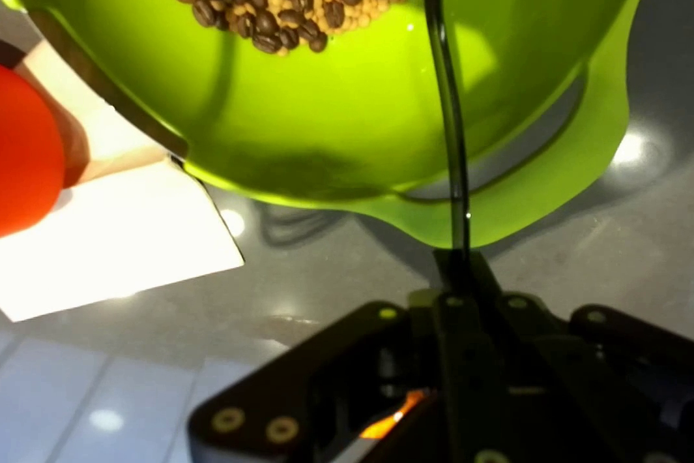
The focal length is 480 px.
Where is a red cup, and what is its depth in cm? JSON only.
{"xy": [15, 150], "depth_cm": 20.1}
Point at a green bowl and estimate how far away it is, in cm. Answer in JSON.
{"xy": [328, 124], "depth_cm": 20.9}
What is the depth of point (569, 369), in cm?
9.4
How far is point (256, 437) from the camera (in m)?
0.083
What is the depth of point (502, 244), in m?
0.291
